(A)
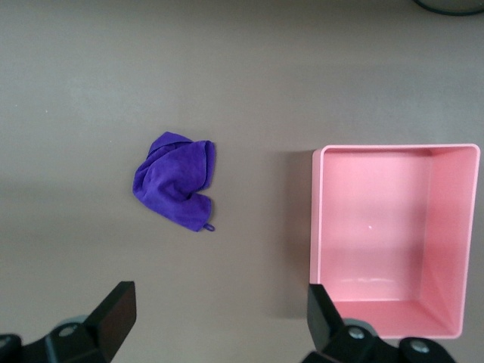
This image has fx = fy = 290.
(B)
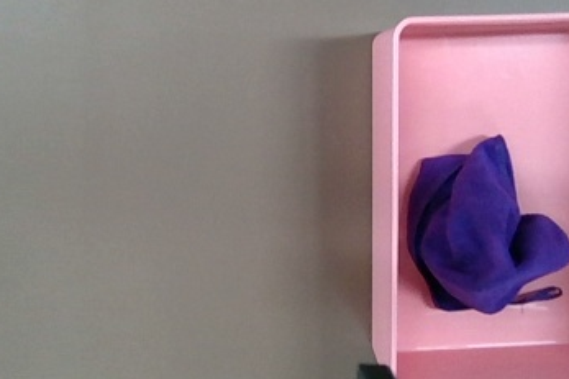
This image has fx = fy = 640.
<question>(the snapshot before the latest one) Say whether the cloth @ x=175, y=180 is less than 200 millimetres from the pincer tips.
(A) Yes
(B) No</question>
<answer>(B) No</answer>
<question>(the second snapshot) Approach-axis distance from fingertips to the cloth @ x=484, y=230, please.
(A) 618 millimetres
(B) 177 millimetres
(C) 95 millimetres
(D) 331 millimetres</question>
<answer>(D) 331 millimetres</answer>
